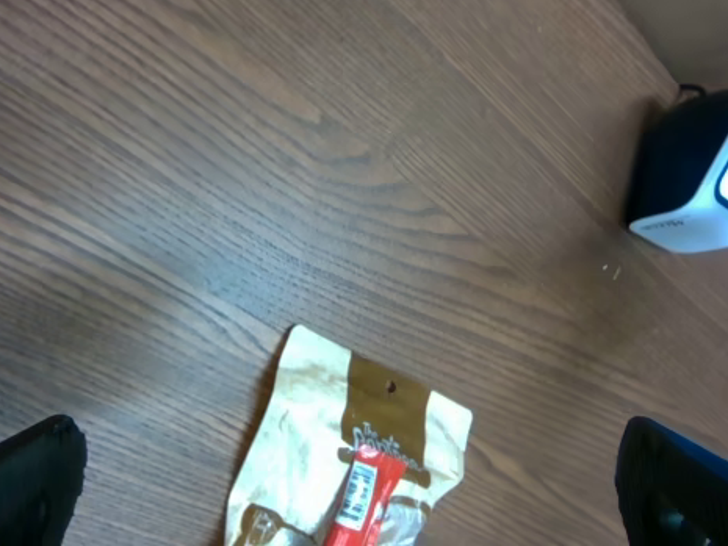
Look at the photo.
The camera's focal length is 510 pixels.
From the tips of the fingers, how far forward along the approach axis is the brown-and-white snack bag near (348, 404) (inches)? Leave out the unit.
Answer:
6
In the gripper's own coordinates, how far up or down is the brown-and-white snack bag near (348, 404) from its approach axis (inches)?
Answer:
down 5
